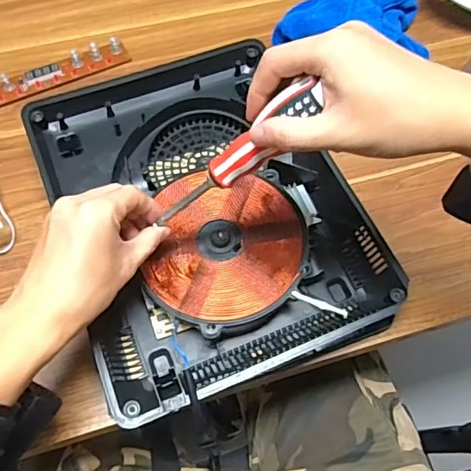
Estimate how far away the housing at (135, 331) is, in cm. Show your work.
Endpoints: (174, 63), (267, 376)
Actual size ≈ 32.4 cm
Size in pixels = √((267 − 174)² + (376 − 63)²) = 327 px
Focal length ≈ 500 px
Depth = focal length × actual size / size in pixels = 500 × 32.4 / 327 = 49.5 cm
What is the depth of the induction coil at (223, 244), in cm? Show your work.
Endpoints: (205, 169), (205, 337)
Actual size ≈ 15.3 cm
Size in pixels = 337 − 169 = 168 px
Depth = focal length × actual size / size in pixels = 500 × 15.3 / 168 = 45.5 cm
